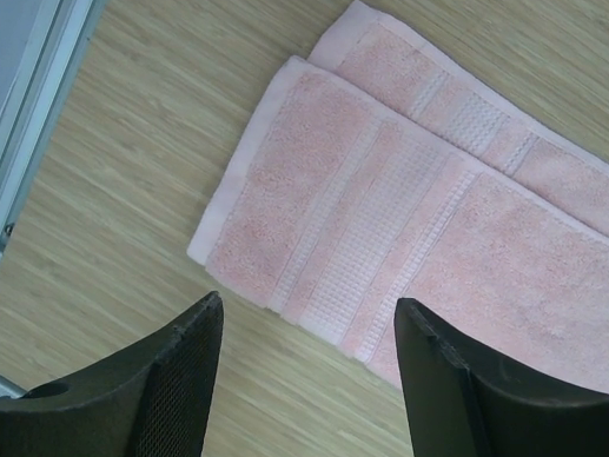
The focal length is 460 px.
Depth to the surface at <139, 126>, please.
30.3 centimetres
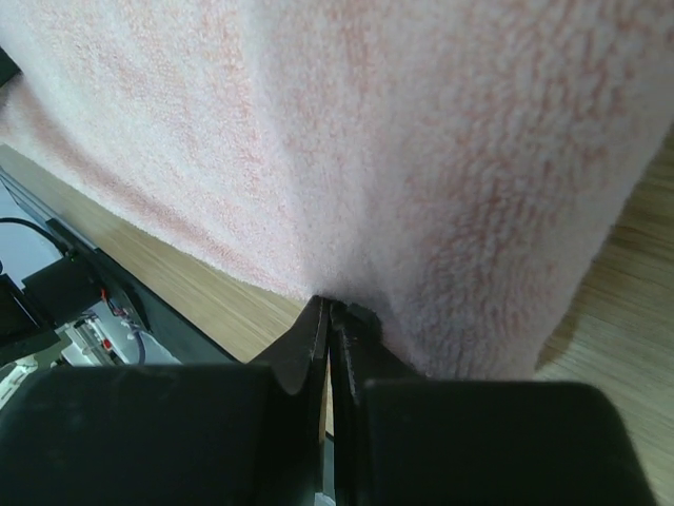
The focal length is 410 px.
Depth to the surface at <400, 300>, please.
10.6 centimetres
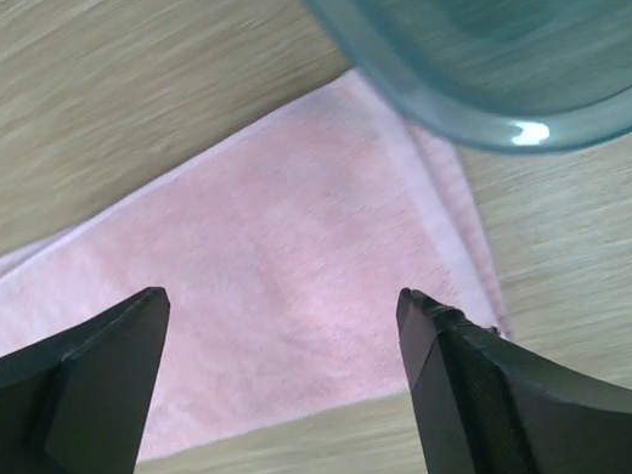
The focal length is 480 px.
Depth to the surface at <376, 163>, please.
26.8 centimetres
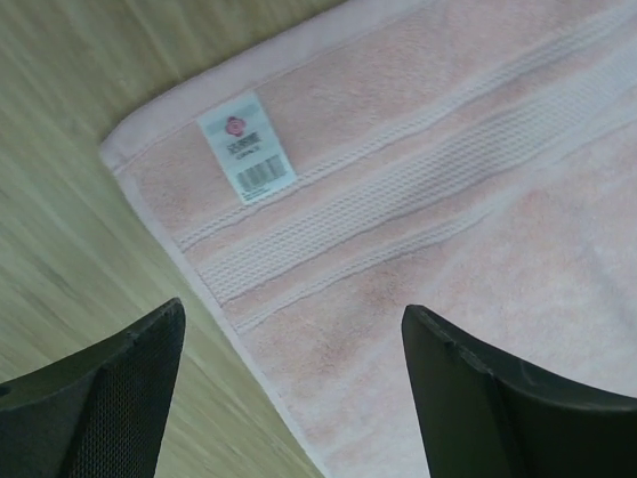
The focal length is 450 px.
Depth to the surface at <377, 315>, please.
29.4 centimetres
